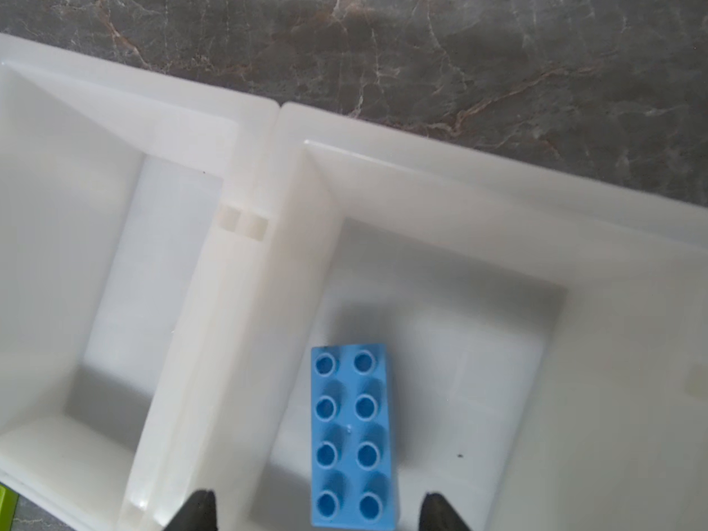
Operator: Width across the blue lego, please.
Robot: Around 32 mm, I'd say.
Operator: What's the distance from my viewpoint to the blue lego?
Robot: Depth: 151 mm.
